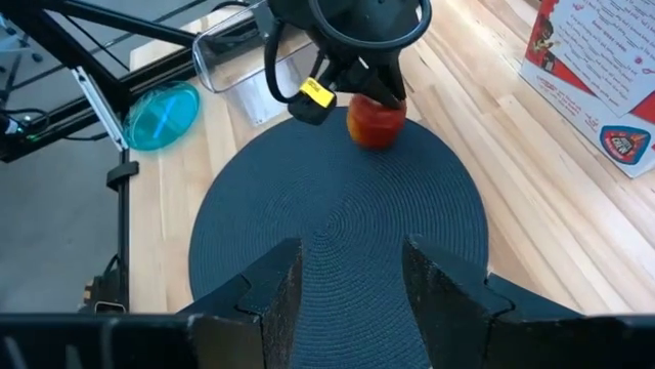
Q: If you measured straight from pixel x=268, y=139 to pixel x=266, y=26 with a ruler, what would you get in centimetres?
A: 24.4
Q: Depth to pixel x=597, y=128, please. [centimetres]
A: 37.0
Q: How far away does pixel x=457, y=198 sit from the point where this was shot in centimetres?
A: 39.9
Q: What's the distance from my viewpoint to pixel x=483, y=333 in centimetres?
A: 6.4
Q: Would pixel x=423, y=193 be more than 20 centimetres from the camera in this shot?
A: Yes
Q: Which is further off, pixel x=266, y=26 or pixel x=317, y=334?
A: pixel x=266, y=26
Q: What's the camera's distance to pixel x=268, y=139 in centimetres?
A: 51.8
Q: how far apart pixel x=597, y=128 and pixel x=483, y=333
[centimetres]
A: 42.3
